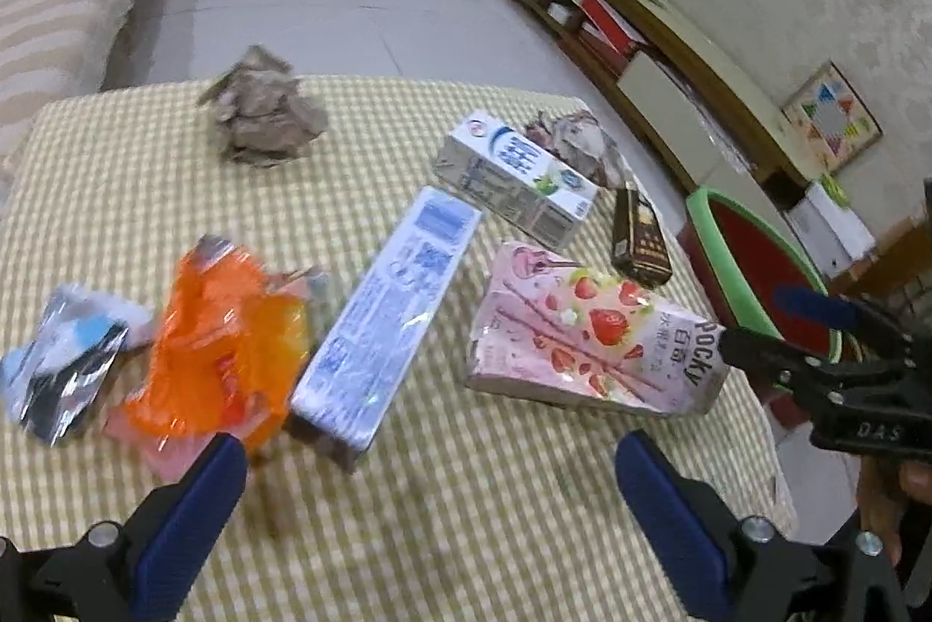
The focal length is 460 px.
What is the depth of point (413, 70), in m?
1.18
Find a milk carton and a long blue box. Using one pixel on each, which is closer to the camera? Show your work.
Milk carton: pixel (518, 179), depth ≈ 29.0 cm
Long blue box: pixel (388, 316), depth ≈ 19.7 cm
Comparison: 19.7 < 29.0
Closer to the camera: long blue box
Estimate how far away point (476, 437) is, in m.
0.23
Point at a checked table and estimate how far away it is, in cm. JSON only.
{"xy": [451, 584], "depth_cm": 18.9}
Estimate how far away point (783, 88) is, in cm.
112.2
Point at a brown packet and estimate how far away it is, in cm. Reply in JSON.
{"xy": [641, 238], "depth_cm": 33.0}
